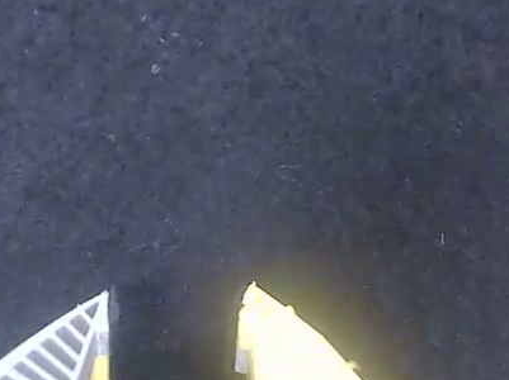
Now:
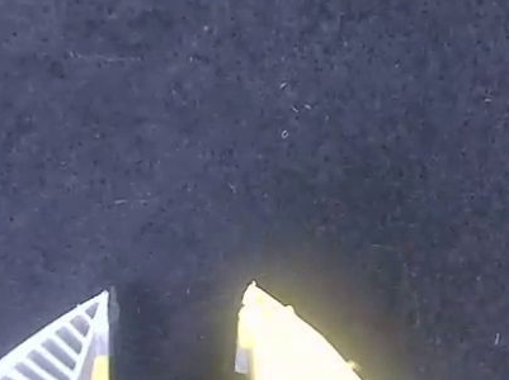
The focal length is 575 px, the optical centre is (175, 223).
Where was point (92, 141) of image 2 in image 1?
out of view
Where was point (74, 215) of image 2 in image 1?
out of view
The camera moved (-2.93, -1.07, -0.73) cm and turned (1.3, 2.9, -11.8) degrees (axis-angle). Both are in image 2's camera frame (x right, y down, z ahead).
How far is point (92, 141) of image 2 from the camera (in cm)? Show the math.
Match in image 1: out of view, so can't triangulate
Depth ~ 12.5 cm
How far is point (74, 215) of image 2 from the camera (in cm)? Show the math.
Match in image 1: out of view, so can't triangulate
Depth ~ 12.5 cm
